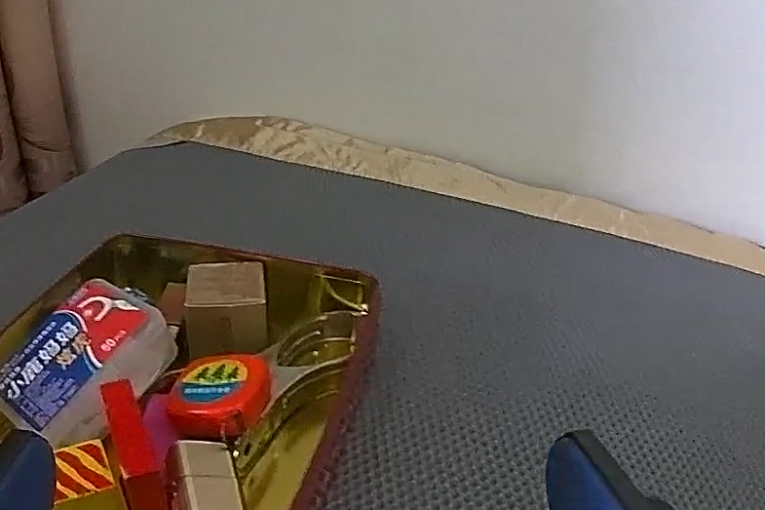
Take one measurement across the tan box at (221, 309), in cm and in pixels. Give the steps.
Physical span: about 4.4 cm
Opposite edges: (184, 311), (266, 308)
Span in pixels = sqrt((266 - 184)^2 + (311 - 308)^2) = 82 px
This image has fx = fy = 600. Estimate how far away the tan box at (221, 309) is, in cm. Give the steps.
Depth = focal length * physical span / span in pixels = 600 * 4.4 / 82 = 32.2 cm
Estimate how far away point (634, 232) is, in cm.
45.8
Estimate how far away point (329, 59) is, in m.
0.599
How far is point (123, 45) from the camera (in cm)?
72.8
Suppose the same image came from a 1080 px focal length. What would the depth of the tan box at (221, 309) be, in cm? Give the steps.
Depth = focal length * physical span / span in pixels = 1080 * 4.4 / 82 = 58.0 cm
